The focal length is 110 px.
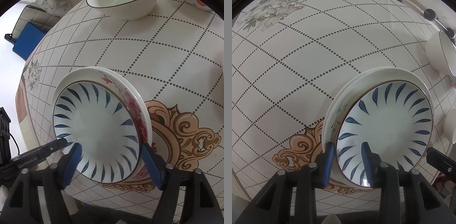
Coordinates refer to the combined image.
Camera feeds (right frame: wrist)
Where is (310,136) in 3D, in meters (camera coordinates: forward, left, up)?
(0.155, 0.052, -0.037)

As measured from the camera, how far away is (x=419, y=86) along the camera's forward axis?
0.123 meters

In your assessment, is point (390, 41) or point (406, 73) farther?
point (390, 41)

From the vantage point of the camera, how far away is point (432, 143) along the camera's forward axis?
0.222 meters

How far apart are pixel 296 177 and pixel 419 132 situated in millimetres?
201

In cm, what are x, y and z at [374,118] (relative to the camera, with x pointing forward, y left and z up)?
(14.4, -4.3, -0.9)

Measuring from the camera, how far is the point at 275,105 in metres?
0.137

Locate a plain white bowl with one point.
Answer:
[455, 126]

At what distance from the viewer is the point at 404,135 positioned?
16.2cm

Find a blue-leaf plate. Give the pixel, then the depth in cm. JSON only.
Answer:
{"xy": [386, 131], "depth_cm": 15.4}

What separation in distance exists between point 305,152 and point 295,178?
0.102 metres

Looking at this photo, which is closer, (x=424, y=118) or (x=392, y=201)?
(x=392, y=201)

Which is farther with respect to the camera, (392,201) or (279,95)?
(279,95)

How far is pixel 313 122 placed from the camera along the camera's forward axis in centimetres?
15.2

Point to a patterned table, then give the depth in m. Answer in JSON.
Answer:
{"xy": [285, 77], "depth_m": 0.132}

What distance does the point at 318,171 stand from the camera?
7.0 cm

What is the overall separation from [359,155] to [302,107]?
11.0 centimetres

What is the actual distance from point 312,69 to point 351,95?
0.073 m

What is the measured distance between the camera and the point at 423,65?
6.60 inches

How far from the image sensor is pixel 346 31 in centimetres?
13.3
